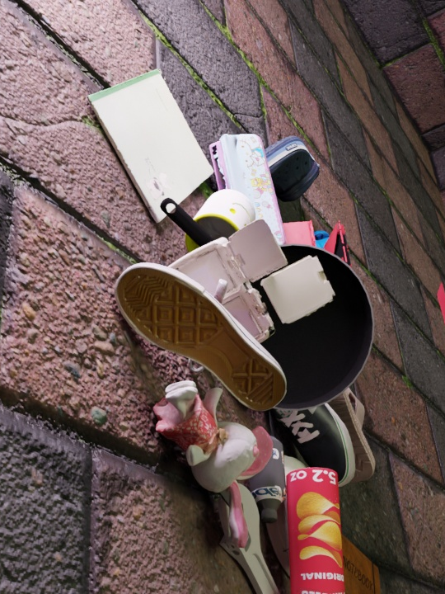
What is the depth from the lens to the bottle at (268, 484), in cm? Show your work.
Opposite edges: (270, 436), (270, 522)
Physical size across the view ~ 11.1 cm
Apparent size = 522 - 436 = 86 px
Focal length ~ 760 px
Distance = focal length * physical size / apparent size = 760 * 11.1 / 86 = 98.1 cm
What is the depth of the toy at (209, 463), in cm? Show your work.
Opposite edges: (154, 405), (248, 543)
Physical size across the view ~ 18.8 cm
Apparent size = sqrt((248 - 154)**2 + (543 - 405)**2) = 167 px
Distance = focal length * physical size / apparent size = 760 * 18.8 / 167 = 85.6 cm
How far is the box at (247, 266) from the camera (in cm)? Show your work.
Opposite edges: (169, 266), (333, 295)
Physical size across the view ~ 20.5 cm
Apparent size = sqrt((333 - 169)**2 + (295 - 266)**2) = 167 px
Distance = focal length * physical size / apparent size = 760 * 20.5 / 167 = 93.3 cm
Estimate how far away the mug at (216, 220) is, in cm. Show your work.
Opposite edges: (185, 245), (252, 203)
Physical size across the view ~ 11.3 cm
Apparent size = sqrt((252 - 185)**2 + (245 - 203)**2) = 79 px
Distance = focal length * physical size / apparent size = 760 * 11.3 / 79 = 108.7 cm
